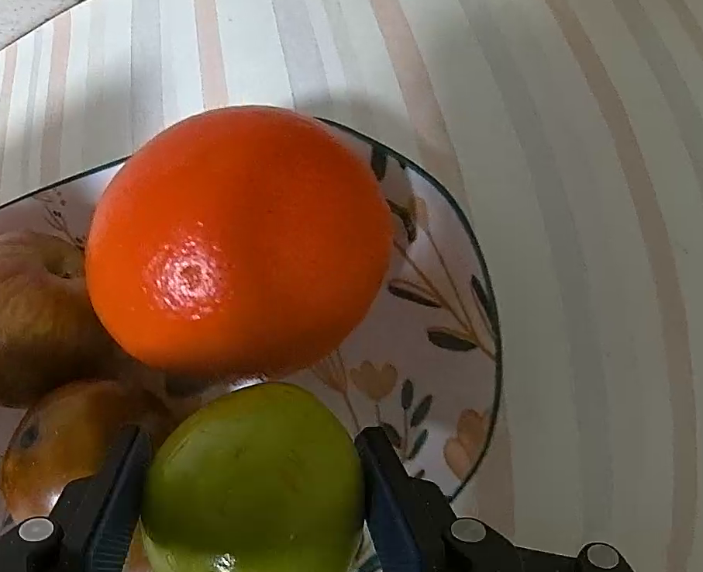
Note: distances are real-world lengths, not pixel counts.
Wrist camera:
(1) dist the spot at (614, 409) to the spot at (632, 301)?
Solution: 3.9 cm
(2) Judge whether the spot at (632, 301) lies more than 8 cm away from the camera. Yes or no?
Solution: Yes
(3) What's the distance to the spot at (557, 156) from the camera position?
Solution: 17.0 cm
